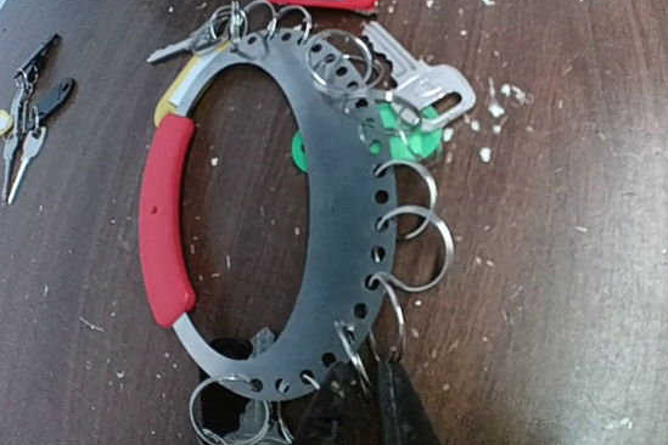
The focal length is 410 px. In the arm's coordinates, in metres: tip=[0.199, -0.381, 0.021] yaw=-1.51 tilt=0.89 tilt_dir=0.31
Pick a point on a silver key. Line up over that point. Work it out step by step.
Silver key: pixel (35, 137)
Where the gripper would land: (377, 375)
Error right in the picture ≈ -0.215 m
Error up in the picture ≈ 0.106 m
Picture right, in the arm's axes = (cos(yaw), sin(yaw)) = (cos(-1.51), sin(-1.51)) = (0.061, -0.998)
Picture up, in the arm's axes = (-sin(yaw), cos(yaw)) = (0.998, 0.061)
Move = error right × picture right + error up × picture up = -0.215 × (0.061, -0.998) + 0.106 × (0.998, 0.061) = (0.093, 0.221) m
Goal = tip + move = (0.199, -0.381) + (0.093, 0.221) = (0.292, -0.160) m
Distance to move = √(0.093² + 0.221²) = 0.240 m
Lined up already (within 0.02 m)? 0.240 ≥ 0.02, so no
